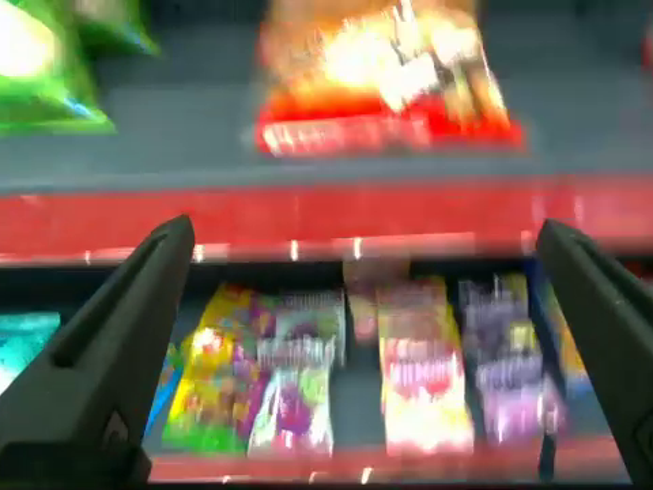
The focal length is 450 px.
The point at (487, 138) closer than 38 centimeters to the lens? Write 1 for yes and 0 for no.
1
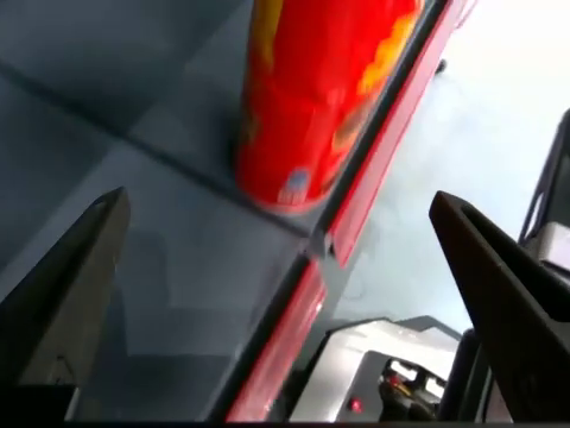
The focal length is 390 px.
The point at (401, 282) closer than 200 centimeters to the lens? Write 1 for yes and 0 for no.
1
